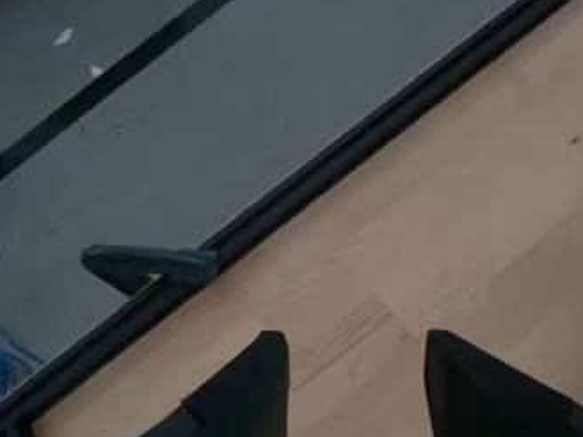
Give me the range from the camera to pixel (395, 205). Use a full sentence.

The picture puts pixel (395, 205) at a depth of 0.42 m.

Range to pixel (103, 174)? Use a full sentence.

The estimated depth of pixel (103, 174) from the camera is 1.41 m.

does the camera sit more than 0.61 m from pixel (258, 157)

yes

